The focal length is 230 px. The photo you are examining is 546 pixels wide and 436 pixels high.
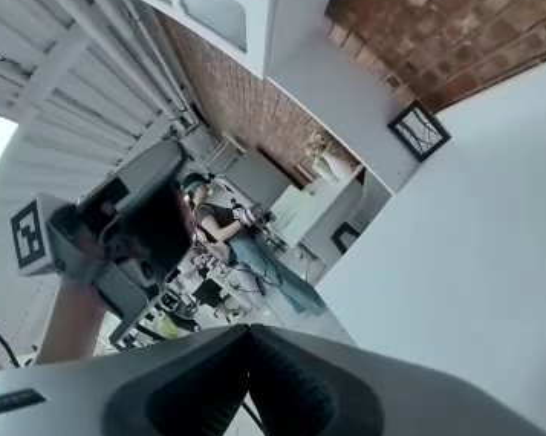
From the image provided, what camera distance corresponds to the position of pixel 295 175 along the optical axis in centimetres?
256.2

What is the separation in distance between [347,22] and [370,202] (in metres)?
0.783

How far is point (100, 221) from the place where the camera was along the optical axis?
0.531ft

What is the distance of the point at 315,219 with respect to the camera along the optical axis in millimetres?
1222

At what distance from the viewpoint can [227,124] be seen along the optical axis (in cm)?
286.9

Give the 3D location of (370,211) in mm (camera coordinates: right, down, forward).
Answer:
(491, -30, 1122)

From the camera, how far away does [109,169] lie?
111.73 inches

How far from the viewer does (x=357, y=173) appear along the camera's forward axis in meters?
1.216

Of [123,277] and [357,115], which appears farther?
[357,115]

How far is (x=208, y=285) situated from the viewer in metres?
3.352

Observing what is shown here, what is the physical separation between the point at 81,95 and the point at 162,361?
2601 mm

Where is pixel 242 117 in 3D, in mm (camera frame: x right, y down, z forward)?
(-296, -1015, 2185)

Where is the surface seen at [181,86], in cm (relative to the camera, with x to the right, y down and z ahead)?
(-100.3, -147.7, 224.0)

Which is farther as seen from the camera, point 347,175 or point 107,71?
point 107,71

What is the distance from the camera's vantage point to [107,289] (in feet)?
0.534

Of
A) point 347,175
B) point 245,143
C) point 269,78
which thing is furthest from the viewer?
point 245,143

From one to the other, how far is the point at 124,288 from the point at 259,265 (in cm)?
164.5

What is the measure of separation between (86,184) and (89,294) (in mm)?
3444

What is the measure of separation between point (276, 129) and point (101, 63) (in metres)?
1.719

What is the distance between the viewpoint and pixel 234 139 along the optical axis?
3.283 meters

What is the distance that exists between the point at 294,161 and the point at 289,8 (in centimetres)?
186.2

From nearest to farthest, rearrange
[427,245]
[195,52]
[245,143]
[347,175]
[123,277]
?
[123,277] < [427,245] < [347,175] < [195,52] < [245,143]

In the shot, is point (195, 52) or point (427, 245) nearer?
point (427, 245)
